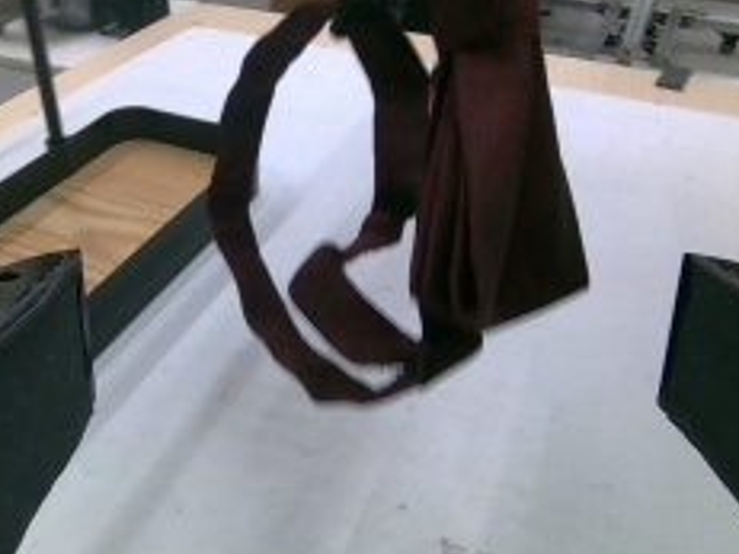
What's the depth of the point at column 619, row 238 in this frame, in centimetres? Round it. 36cm.
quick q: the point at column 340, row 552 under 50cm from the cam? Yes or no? Yes.
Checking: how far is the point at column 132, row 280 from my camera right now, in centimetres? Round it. 29cm.
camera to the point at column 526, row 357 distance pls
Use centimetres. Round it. 30cm.
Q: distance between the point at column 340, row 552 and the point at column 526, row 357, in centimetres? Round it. 12cm.
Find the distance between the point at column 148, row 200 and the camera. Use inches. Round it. 14in.
